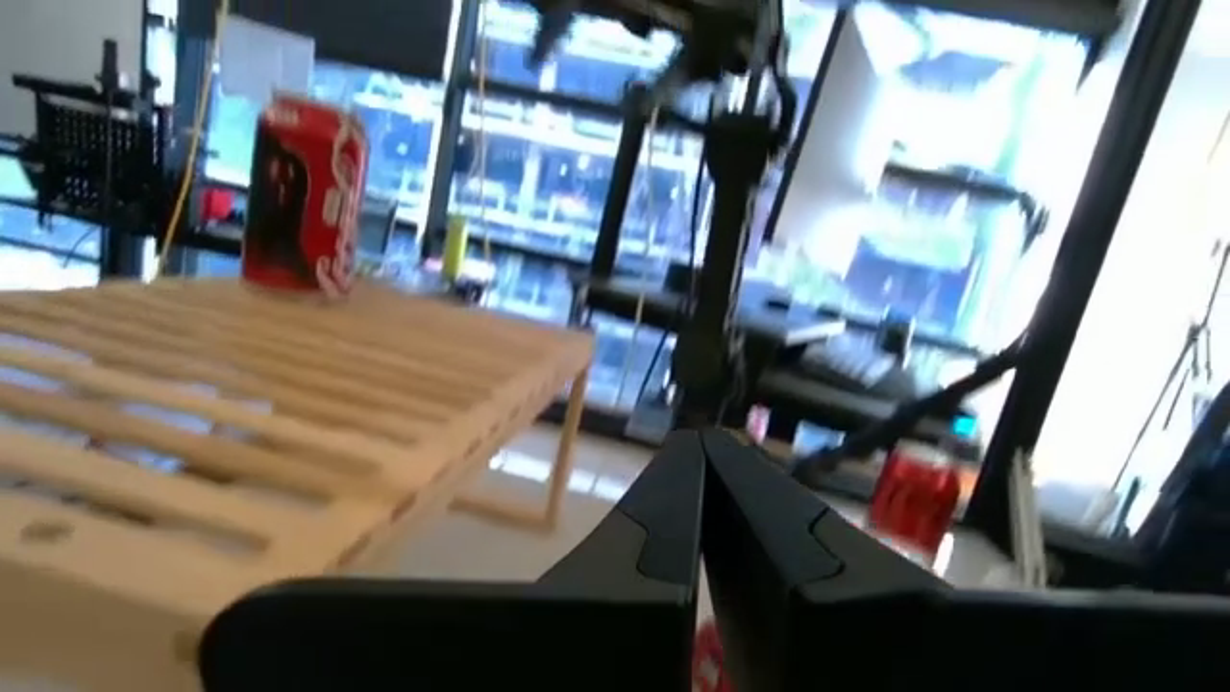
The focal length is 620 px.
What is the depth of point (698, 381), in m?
0.74
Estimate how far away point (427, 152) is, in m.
3.15
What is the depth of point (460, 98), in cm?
313.7
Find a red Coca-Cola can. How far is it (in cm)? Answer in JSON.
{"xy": [915, 498], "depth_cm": 53.8}
